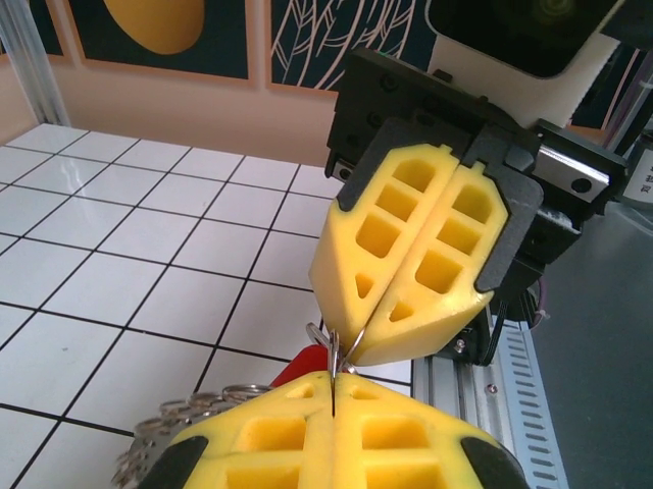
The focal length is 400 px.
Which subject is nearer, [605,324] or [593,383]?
[593,383]

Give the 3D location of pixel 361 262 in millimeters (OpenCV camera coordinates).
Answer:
(10, 4, 108)

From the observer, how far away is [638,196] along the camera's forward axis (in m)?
0.650

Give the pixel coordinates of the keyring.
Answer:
(182, 421)

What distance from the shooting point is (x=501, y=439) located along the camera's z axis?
0.359 metres

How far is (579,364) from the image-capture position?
1.398 ft

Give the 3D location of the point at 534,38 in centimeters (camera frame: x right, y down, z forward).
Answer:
(5.7, -5.7, 10.9)

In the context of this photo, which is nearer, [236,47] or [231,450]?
[231,450]

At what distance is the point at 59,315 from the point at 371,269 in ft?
1.436

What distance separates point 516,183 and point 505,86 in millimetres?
38

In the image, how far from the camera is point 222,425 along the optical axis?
0.068 metres

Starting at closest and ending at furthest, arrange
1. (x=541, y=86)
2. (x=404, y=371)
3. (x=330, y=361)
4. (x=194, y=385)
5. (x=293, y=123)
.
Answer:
(x=330, y=361)
(x=541, y=86)
(x=194, y=385)
(x=404, y=371)
(x=293, y=123)

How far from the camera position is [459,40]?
0.122 meters

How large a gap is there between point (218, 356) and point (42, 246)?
0.950 ft

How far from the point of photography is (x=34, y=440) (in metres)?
0.328

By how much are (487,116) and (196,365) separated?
1.161ft

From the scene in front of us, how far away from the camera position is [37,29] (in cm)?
71.0

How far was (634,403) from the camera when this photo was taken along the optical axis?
39.5cm
